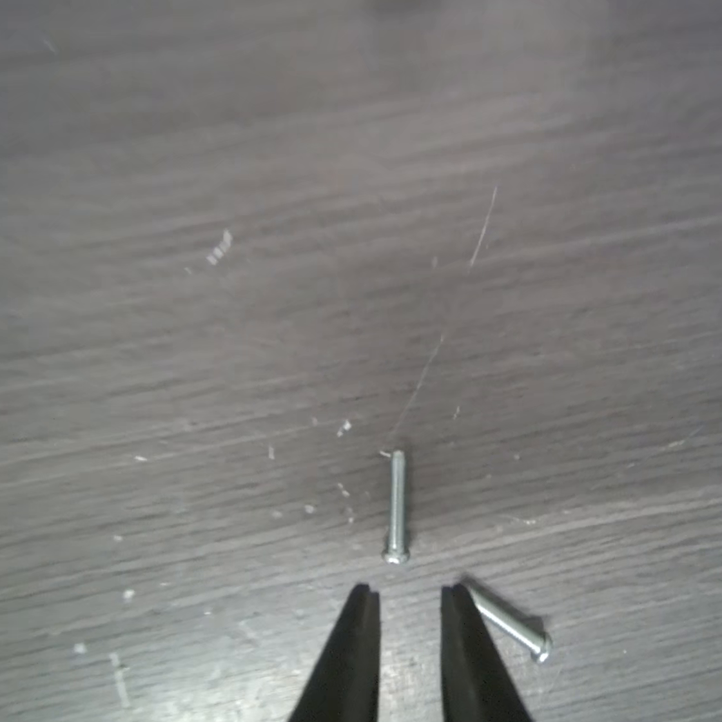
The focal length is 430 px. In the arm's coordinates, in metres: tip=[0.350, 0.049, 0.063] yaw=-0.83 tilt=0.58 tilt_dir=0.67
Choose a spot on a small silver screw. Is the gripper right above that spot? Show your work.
Small silver screw: at (396, 554)
Where the gripper would land: (422, 537)
Offset right in the image ≈ -0.009 m
Offset up in the image ≈ -0.005 m
Image right, in the arm's axes = (cos(yaw), sin(yaw)) = (cos(-0.83), sin(-0.83)) = (0.675, -0.738)
Image up, in the arm's axes = (-sin(yaw), cos(yaw)) = (0.738, 0.675)
Move = offset right * image right + offset up * image up = -0.009 * (0.675, -0.738) + (-0.005) * (0.738, 0.675) = (-0.010, 0.003) m
New position = tip + move = (0.350, 0.049) + (-0.010, 0.003) = (0.340, 0.052) m
Distance to move = sqrt((-0.010)^2 + 0.003^2) = 0.010 m
Lined up (within 0.02 m)? 0.010 < 0.02, so yes
